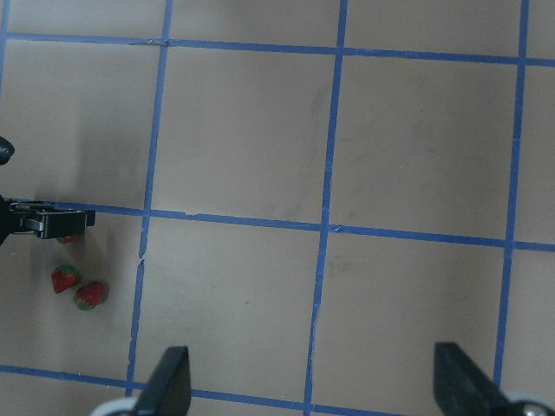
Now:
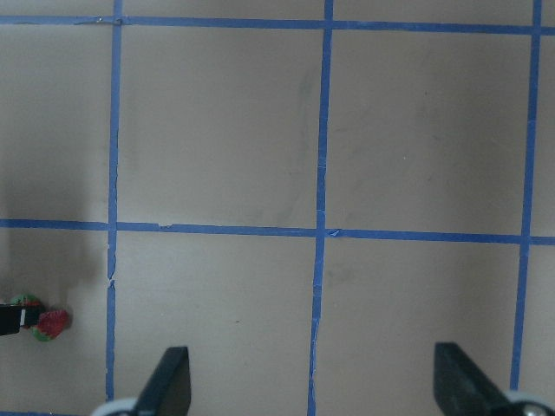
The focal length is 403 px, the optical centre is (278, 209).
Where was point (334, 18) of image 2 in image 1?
[345, 46]
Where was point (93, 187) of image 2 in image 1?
[133, 179]
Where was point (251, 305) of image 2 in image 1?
[260, 288]
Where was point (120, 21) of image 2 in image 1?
[166, 43]
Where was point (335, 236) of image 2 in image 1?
[337, 231]
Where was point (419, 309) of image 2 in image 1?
[410, 302]
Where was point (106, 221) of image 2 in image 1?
[141, 208]
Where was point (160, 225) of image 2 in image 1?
[187, 214]
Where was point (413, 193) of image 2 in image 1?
[408, 197]
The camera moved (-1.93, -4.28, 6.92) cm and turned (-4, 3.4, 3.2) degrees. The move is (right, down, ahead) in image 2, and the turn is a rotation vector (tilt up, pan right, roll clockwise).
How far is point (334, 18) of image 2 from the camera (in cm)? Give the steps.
In image 1: (345, 46)
Lens distortion: small
Corrected for the turn = (345, 46) rotated by (4, -3.4, -3.2) degrees = (312, 11)
Disparity in x = 312 - 334 = -22 px
Pixels from centre = 312 - 278 = 34 px
Depth = (focal length × move right - pixels from centre × move ahead) / disparity = (403 × (-1.93) - 34 × 6.92) / (-22) = (-777.79 - 235.28) / (-22) = -1013.07 / (-22) = 46.0 cm
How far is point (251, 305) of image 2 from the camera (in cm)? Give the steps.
In image 1: (260, 288)
Lens distortion: small
Corrected for the turn = (260, 288) rotated by (4, -3.4, -3.2) degrees = (240, 261)
Disparity in y = 261 - 305 = -44 px
Pixels from centre = 261 - 209 = 52 px
Depth = (focal length × move down - pixels from centre × move ahead) / disparity = (403 × (-4.28) - 52 × 6.92) / (-44) = (-1724.84 - 359.84) / (-44) = -2084.68 / (-44) = 47.4 cm
